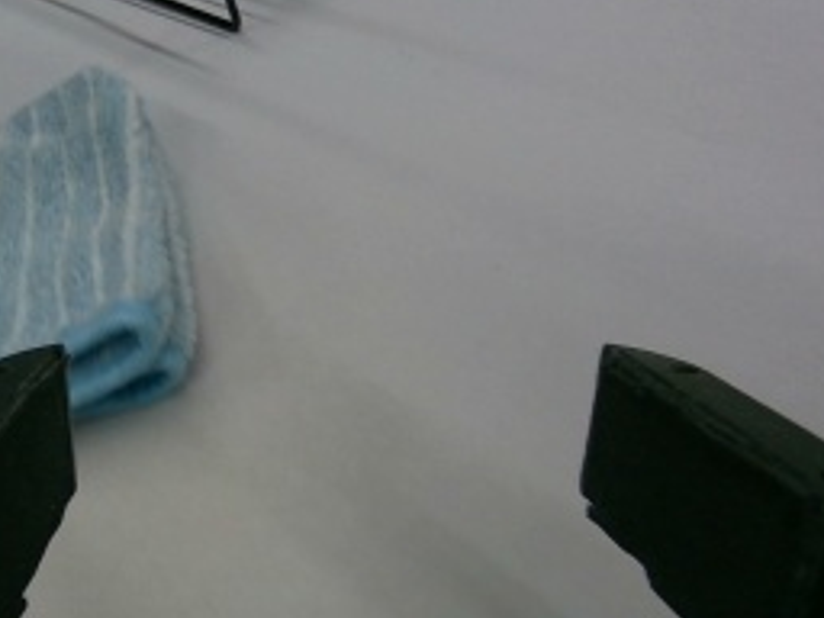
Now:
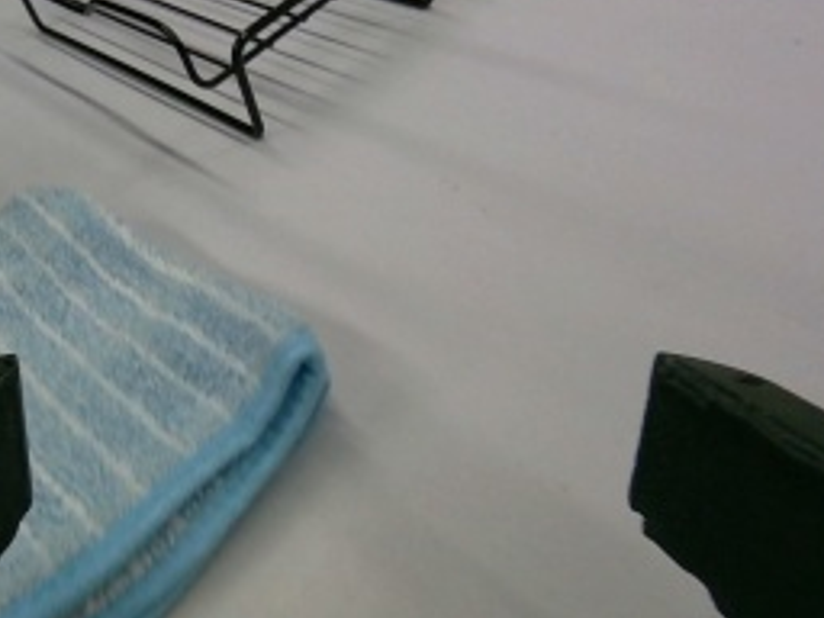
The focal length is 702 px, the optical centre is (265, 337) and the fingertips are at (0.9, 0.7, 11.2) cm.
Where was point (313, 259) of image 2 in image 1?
[282, 117]
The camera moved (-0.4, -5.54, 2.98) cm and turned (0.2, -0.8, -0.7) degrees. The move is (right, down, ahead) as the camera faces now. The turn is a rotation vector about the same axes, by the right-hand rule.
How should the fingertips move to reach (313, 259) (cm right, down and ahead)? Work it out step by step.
Match in image 1: (282, 117)
Lens distortion: small
Corrected for the turn = (282, 117) rotated by (-0.2, 0.8, 0.7) degrees = (294, 120)
Disparity in y = 120 − 259 = -139 px
Pixels from centre = 120 − 337 = -217 px
Depth = (focal length × move down − pixels from centre × move ahead) / disparity = (702 × (-5.54) − (-217) × 2.98) / (-139) = (-3889.08 − (-646.66)) / (-139) = -3242.42 / (-139) = 23.3 cm
Right of the camera = (x − centre x) × depth / focal length = (313 − 265) × 23.3 / 702 = 1.6 cm
Down from the camera = (y − centre y) × depth / focal length = (259 − 337) × 23.3 / 702 = -2.6 cm
From the fingertips = (right, down, depth) − fingertips = (1.6, -2.6, 23.3) − (0.9, 0.7, 11.2) = (0.7, -3.3, 12.1) cm
Between the fingers? no
